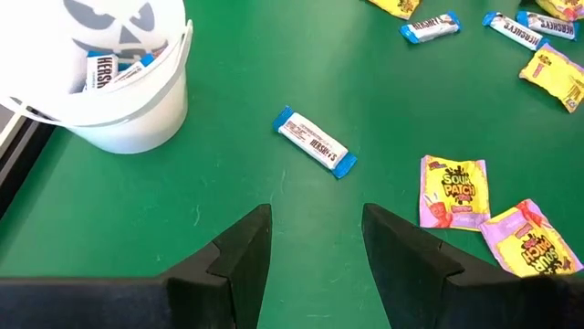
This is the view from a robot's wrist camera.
How far does the hand have to reach forward to get level with the packet seen at (453,179)? No need to be exact.
19 cm
How would you describe where the white bucket seen at (126,117) is, relative to the fingers, on all three gripper axes? No need to be exact.
left: 13 cm, then up: 2 cm, then forward: 12 cm
Is the packet seen at (453,179) sitting left or right of the fingertips?
right
